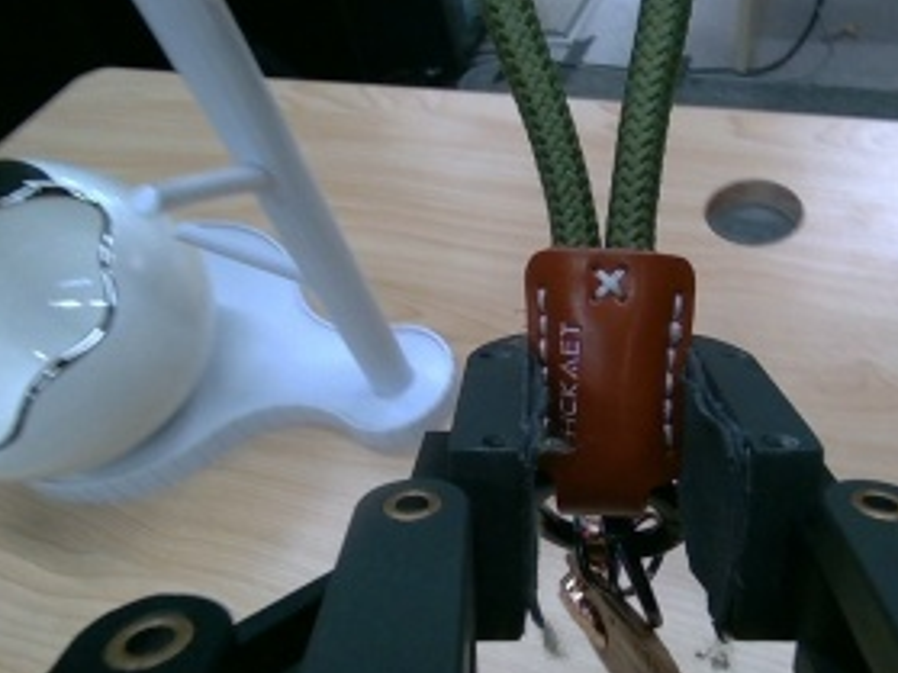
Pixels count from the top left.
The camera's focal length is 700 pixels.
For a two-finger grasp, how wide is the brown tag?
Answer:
1.7 centimeters
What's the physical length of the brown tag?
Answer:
3.4 centimeters
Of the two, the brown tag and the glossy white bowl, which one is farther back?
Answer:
The glossy white bowl
